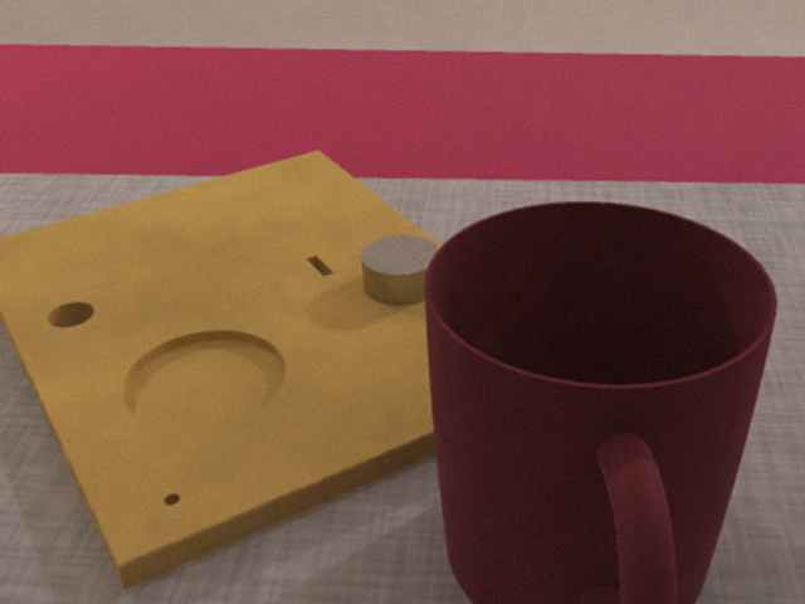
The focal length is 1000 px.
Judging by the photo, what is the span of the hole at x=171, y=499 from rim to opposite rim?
0.004 m
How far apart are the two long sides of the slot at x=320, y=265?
0.004 m
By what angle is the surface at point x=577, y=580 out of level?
87 degrees
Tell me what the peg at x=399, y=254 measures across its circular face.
0.027 m
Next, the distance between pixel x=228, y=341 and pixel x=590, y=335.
0.130 m
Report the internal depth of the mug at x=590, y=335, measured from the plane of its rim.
0.073 m
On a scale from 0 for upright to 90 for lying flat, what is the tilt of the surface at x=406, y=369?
90 degrees
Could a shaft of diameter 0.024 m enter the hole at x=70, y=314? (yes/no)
No
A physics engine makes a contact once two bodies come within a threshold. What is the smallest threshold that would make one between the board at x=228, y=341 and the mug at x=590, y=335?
0.015 m
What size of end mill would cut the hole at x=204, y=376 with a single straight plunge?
0.052 m
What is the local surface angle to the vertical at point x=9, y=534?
90 degrees
